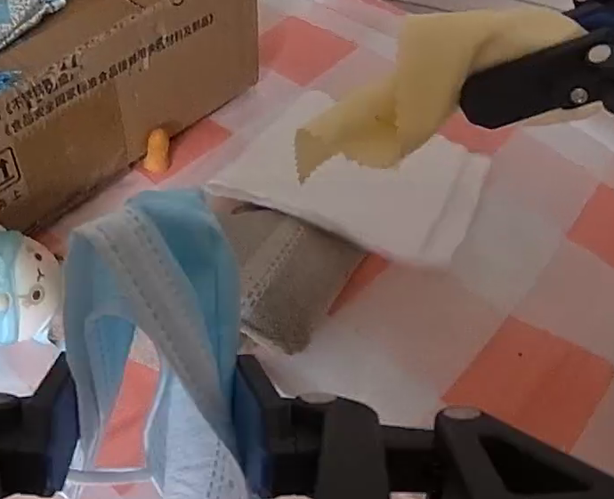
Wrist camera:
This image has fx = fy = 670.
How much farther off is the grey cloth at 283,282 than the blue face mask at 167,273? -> The grey cloth at 283,282 is 0.134 m farther back.
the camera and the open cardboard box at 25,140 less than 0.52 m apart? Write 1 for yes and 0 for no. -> 1
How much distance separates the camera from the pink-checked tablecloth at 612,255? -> It's about 0.299 m away.
